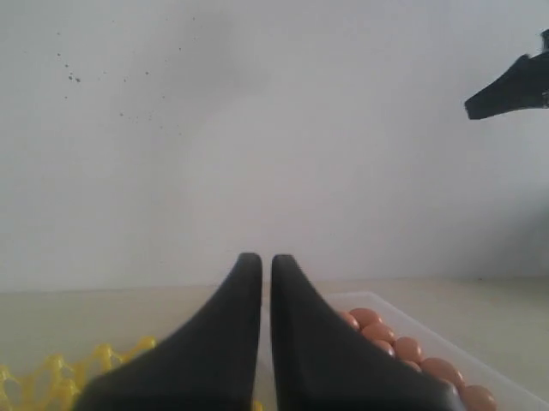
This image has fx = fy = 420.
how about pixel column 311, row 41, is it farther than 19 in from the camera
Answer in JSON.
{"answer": true}

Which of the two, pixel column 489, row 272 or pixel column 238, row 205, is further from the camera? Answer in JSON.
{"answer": "pixel column 489, row 272"}

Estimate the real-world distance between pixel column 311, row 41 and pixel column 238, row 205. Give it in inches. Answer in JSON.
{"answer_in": 12.2}

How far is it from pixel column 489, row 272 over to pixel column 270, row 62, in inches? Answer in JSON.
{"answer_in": 31.1}

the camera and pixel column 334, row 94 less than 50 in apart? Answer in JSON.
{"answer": true}

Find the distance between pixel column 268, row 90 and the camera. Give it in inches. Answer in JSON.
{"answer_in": 28.1}

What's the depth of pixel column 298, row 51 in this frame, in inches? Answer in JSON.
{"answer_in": 28.3}

